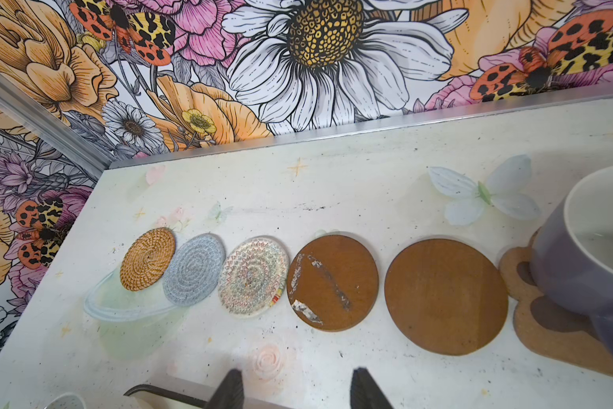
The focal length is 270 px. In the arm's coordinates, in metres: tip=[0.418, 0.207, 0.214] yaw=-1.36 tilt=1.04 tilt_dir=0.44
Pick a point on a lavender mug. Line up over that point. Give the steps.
Lavender mug: pixel (597, 275)
Going straight down, the gripper lands at: (368, 391)
Gap right in the image ≈ 0.168 m
Gap up in the image ≈ 0.059 m
Image right, in the arm's axes = (cos(yaw), sin(yaw)) = (cos(-1.36), sin(-1.36)) = (0.209, -0.978)
Image up, in the arm's axes = (-sin(yaw), cos(yaw)) = (0.978, 0.209)
Move = gap right × image right + gap up × image up = 0.168 × (0.209, -0.978) + 0.059 × (0.978, 0.209) = (0.093, -0.152) m
New position = tip + move = (0.418, 0.207) + (0.093, -0.152) = (0.511, 0.055) m
Length of the move = √(0.093² + (-0.152)²) = 0.178 m
Already lined up (within 0.02 m)? 0.178 ≥ 0.02, so no
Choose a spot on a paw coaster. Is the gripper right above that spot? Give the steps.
Paw coaster: pixel (553, 337)
Going straight down, the gripper lands at: (368, 391)
Gap right in the image ≈ 0.162 m
Gap up in the image ≈ 0.036 m
Image right, in the arm's axes = (cos(yaw), sin(yaw)) = (cos(-1.36), sin(-1.36)) = (0.209, -0.978)
Image up, in the arm's axes = (-sin(yaw), cos(yaw)) = (0.978, 0.209)
Move = gap right × image right + gap up × image up = 0.162 × (0.209, -0.978) + 0.036 × (0.978, 0.209) = (0.069, -0.151) m
New position = tip + move = (0.418, 0.207) + (0.069, -0.151) = (0.487, 0.056) m
Length of the move = √(0.069² + (-0.151)²) = 0.166 m
Lined up (within 0.02 m)? 0.166 ≥ 0.02, so no
